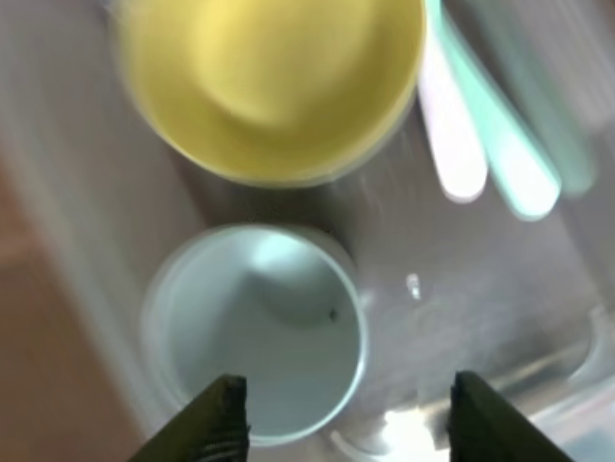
The approach-axis offset between the TCP and the yellow bowl at (271,18) is 185 mm.
The side-to-side move that centers the gripper on the yellow bowl at (271,18) is 30 mm to the left.
In this camera frame, the fingers aim at the yellow bowl at (271,18) once they move up.
